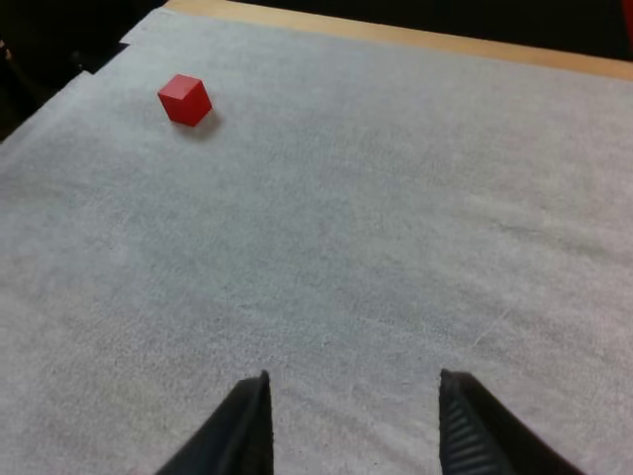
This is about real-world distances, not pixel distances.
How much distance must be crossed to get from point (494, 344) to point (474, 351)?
16 mm

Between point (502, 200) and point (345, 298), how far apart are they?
6.80 inches

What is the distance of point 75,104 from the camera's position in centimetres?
78.4

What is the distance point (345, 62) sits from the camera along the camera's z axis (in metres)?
0.736

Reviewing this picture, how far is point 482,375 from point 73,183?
0.493m

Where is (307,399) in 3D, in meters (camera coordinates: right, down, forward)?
(-0.013, 0.119, 0.468)

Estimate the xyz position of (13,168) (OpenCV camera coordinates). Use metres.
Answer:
(-0.368, -0.093, 0.721)

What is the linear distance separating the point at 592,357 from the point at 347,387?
183 mm

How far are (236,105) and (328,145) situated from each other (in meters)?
0.147

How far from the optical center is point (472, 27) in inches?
32.59

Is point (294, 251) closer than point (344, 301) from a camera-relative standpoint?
No

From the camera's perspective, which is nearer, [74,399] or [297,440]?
[297,440]

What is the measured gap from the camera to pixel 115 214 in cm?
64.3

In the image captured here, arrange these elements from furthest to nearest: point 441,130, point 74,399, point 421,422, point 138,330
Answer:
point 441,130 > point 138,330 > point 74,399 > point 421,422

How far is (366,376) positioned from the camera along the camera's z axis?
1.544ft

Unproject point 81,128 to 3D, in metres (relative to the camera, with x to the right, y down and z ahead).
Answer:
(-0.299, -0.146, 0.749)

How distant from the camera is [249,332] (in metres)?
0.517

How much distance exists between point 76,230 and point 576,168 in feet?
1.645

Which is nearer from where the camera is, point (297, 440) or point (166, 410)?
point (297, 440)

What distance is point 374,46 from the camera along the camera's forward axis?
74.7cm

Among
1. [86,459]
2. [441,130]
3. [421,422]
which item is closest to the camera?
[421,422]

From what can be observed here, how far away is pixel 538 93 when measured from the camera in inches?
24.92

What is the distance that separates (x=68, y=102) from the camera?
0.790 m
